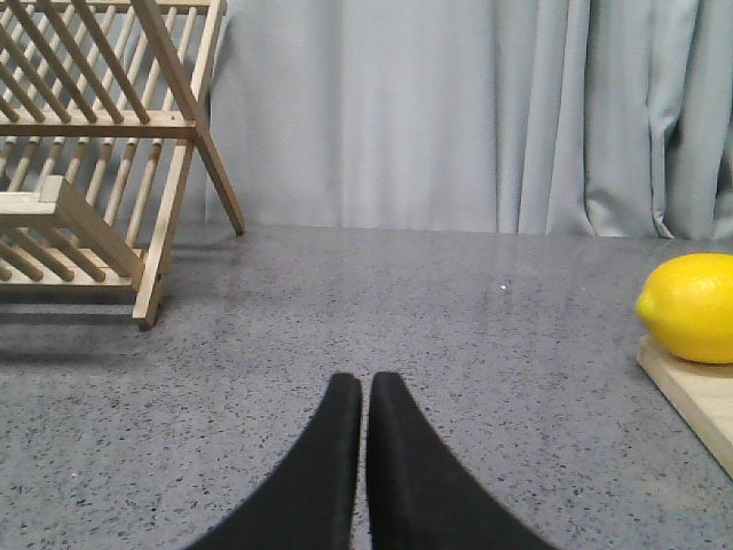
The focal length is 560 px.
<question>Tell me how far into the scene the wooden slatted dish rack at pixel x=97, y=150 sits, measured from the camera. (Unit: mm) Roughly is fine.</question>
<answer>550 millimeters</answer>
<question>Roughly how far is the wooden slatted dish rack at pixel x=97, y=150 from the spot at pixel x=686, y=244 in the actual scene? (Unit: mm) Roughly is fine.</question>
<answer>648 millimeters</answer>
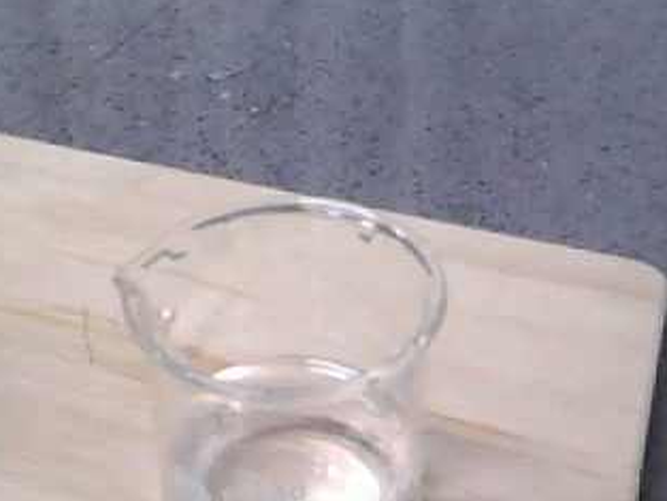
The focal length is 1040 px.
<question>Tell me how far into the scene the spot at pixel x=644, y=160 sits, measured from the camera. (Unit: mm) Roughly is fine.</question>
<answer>343 millimeters</answer>
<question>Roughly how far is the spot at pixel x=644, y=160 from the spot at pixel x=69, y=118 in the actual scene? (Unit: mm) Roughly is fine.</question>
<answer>198 millimeters</answer>
